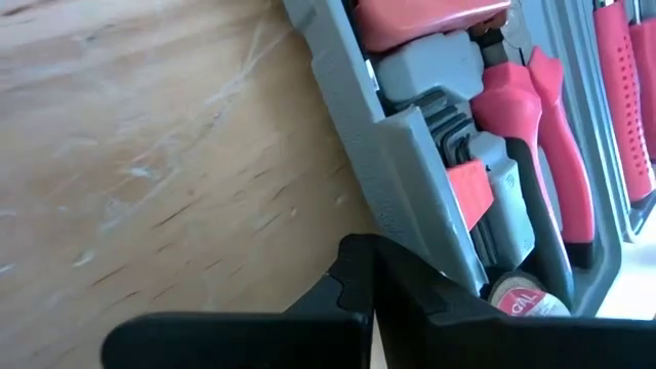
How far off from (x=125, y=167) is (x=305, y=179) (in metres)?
0.046

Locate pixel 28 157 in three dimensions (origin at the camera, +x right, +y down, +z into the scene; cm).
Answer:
(-5.8, -0.6, 6.3)

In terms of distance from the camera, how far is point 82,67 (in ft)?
0.224

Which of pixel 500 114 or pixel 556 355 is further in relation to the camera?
pixel 500 114

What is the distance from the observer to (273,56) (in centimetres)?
9.4

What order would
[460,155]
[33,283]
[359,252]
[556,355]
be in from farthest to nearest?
[460,155], [359,252], [33,283], [556,355]

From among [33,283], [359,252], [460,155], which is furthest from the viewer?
[460,155]

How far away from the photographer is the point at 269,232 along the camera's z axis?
0.091 metres

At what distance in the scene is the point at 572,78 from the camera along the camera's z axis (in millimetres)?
159

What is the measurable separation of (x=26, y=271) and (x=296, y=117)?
69 mm

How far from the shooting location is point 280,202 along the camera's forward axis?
9.3cm

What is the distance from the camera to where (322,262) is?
0.325 ft

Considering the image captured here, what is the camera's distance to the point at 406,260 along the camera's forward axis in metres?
0.080

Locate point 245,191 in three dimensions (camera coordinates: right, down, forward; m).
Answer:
(-0.022, 0.001, 0.087)

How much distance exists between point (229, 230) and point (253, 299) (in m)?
0.020

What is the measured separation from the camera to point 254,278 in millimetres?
87

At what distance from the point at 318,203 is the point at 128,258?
0.050 meters

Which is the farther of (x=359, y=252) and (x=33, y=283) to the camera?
(x=359, y=252)

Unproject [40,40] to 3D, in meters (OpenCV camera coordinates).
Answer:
(-0.057, -0.029, 0.064)

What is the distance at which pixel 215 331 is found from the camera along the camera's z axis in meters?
0.035

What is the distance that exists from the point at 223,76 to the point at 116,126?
0.093ft

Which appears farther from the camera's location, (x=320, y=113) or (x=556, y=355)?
(x=320, y=113)

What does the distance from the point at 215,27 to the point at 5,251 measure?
6.6 centimetres
